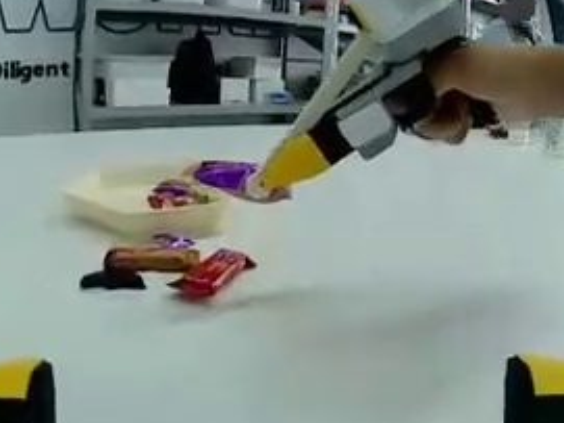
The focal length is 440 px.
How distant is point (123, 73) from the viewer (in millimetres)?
2130

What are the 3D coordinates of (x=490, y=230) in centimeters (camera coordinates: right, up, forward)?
(26.9, -2.8, 52.6)

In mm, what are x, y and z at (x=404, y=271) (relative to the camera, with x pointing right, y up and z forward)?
(116, -59, 406)

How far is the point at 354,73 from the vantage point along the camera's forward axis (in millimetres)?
296

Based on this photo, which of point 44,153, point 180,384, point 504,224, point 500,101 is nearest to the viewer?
point 180,384

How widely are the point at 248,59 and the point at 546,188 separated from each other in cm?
221.1

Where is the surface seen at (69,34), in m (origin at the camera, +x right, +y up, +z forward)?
(-1.283, 1.042, 2.273)

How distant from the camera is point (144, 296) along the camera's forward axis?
33.5 centimetres

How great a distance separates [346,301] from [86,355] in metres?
0.204

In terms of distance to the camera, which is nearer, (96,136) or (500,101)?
(500,101)

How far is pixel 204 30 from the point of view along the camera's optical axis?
8.931 ft

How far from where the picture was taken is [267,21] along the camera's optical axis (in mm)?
2624

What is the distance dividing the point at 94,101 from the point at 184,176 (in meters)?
1.930

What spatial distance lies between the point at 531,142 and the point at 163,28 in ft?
7.400

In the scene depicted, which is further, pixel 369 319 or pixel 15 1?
pixel 15 1

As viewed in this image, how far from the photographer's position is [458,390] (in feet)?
0.795

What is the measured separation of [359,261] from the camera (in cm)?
42.6

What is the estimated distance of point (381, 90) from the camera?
0.271 metres

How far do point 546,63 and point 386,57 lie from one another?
11.7 cm

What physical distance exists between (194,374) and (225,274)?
4.60 inches

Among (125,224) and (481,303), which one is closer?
(481,303)

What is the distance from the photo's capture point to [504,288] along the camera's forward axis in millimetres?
371

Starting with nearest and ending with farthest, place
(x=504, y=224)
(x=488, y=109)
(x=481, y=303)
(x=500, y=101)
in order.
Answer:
(x=500, y=101)
(x=488, y=109)
(x=481, y=303)
(x=504, y=224)
